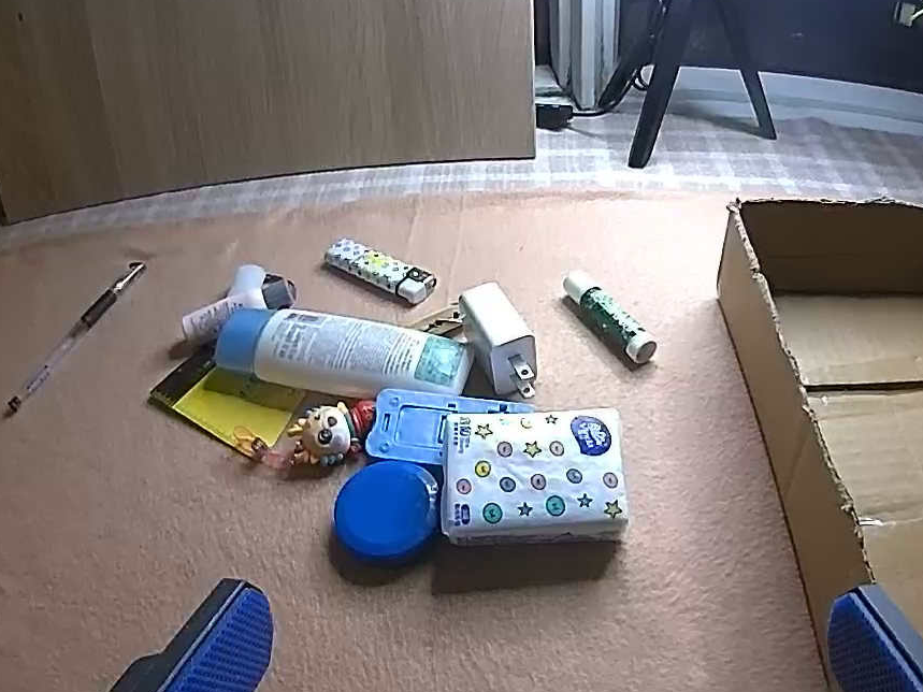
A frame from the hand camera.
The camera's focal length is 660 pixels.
<question>need width of the bottle at (331,355)
No need to be exact.</question>
<answer>4 cm.</answer>
